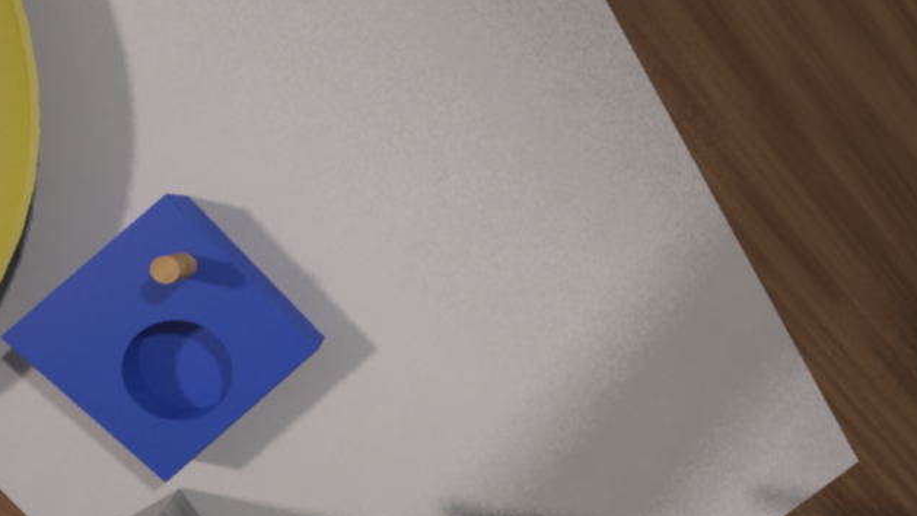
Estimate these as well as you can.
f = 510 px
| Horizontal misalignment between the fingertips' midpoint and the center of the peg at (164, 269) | 113 mm |
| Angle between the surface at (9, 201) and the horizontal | 31° |
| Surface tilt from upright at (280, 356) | 90° |
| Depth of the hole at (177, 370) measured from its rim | 11 mm |
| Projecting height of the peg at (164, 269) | 13 mm |
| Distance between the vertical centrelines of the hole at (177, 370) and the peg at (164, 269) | 33 mm |
